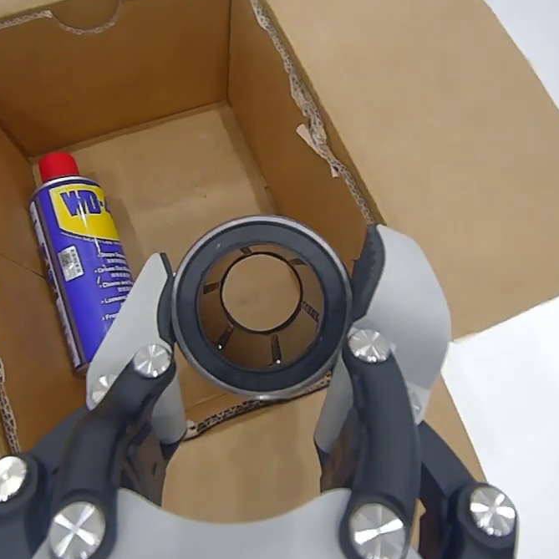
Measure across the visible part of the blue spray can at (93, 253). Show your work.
Real span ≈ 5.9 cm
Edges: (47, 267), (122, 246)
Span in pixels = √((122 − 47)² + (267 − 246)²) = 78 px
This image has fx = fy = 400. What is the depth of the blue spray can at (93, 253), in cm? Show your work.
Depth = focal length × real span ÷ span in pixels = 400 × 5.9 ÷ 78 = 30.3 cm
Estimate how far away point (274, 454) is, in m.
0.20
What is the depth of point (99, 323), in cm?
29.4
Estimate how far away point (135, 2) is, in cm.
29.1
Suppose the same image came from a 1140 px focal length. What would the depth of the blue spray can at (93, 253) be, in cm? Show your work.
Depth = focal length × real span ÷ span in pixels = 1140 × 5.9 ÷ 78 = 86.2 cm
